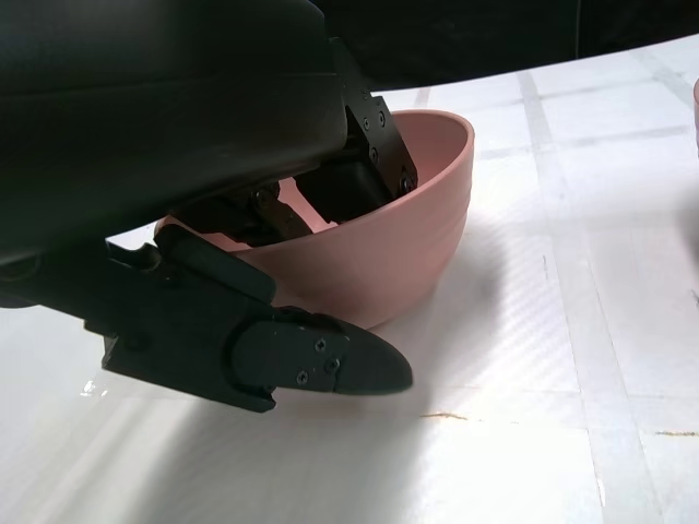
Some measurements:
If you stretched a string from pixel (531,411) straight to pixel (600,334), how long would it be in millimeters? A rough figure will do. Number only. 39
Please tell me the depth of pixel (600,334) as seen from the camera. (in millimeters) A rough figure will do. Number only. 142
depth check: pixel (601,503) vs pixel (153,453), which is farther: pixel (153,453)
